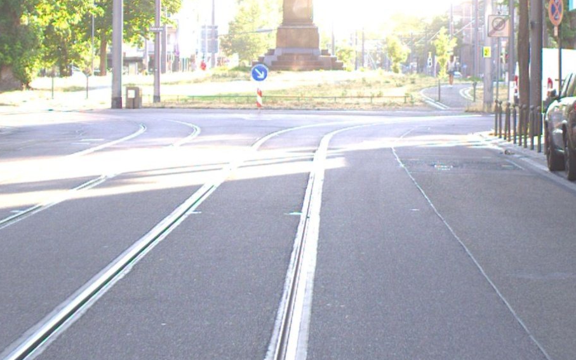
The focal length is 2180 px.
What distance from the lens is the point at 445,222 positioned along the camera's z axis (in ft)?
74.7

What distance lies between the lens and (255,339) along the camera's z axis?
1269 cm

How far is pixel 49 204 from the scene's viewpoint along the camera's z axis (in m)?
25.8

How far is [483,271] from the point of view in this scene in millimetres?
17165

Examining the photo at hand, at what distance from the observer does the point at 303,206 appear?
84.3 ft

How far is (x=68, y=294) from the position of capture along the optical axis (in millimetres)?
15211

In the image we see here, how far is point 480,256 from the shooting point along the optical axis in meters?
18.5

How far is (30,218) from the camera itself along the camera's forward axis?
2337 cm

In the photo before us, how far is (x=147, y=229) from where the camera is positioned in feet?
70.2
